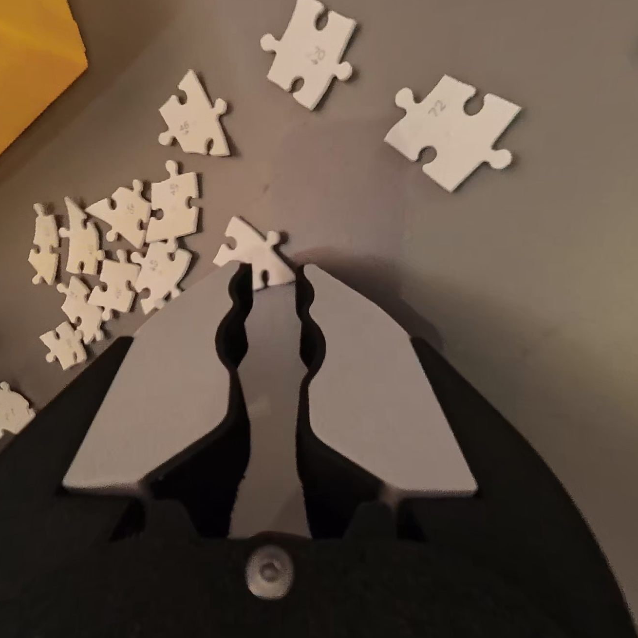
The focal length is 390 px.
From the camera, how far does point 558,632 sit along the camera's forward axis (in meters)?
0.050

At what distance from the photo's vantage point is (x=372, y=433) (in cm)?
7.4

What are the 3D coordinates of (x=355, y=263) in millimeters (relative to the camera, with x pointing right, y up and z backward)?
(12, 21, -147)

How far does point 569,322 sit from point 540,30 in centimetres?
8.4

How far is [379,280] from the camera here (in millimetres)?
145

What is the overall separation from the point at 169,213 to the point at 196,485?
0.452ft

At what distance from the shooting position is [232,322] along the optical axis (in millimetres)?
97

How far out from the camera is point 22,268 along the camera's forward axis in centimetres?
22.3

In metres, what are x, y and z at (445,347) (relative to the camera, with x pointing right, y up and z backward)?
(0.042, -0.009, -0.141)

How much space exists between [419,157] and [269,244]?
63mm

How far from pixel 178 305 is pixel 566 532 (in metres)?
0.089

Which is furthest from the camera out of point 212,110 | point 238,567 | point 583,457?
point 212,110

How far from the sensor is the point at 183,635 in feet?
0.144

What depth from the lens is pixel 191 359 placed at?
85mm

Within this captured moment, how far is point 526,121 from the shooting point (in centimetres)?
12.1

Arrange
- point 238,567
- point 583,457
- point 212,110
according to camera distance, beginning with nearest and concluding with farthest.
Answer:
point 238,567 < point 583,457 < point 212,110

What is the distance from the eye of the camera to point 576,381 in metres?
0.129

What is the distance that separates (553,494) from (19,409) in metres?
0.294

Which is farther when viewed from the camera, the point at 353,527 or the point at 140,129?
the point at 140,129

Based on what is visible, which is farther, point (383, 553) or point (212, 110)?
point (212, 110)

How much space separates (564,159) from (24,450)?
0.149 metres

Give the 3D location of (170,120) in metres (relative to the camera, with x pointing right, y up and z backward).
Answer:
(-0.066, 0.088, -0.162)

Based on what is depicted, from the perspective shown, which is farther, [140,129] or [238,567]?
[140,129]
